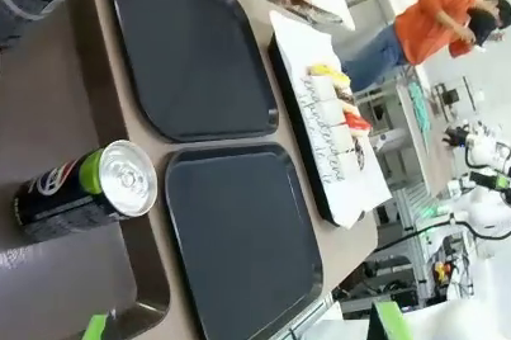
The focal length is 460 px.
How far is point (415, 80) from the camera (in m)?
2.669
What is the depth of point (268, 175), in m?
0.691
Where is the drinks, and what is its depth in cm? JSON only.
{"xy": [85, 193], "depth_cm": 28.7}
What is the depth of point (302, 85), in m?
0.805
